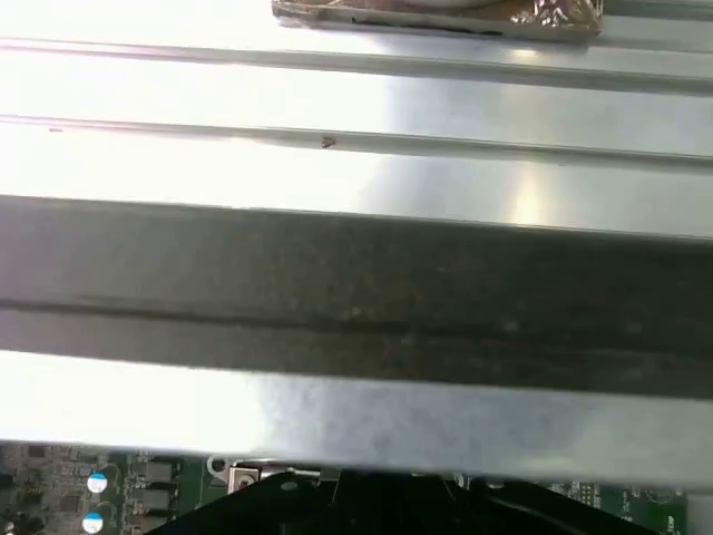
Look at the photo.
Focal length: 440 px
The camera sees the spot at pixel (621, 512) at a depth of 17.7cm.
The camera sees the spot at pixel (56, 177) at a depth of 21.4cm.
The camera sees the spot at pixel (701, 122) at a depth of 21.4cm.
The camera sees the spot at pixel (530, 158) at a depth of 21.6cm.
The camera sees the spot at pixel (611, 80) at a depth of 21.7cm.
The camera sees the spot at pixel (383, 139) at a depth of 21.6cm.
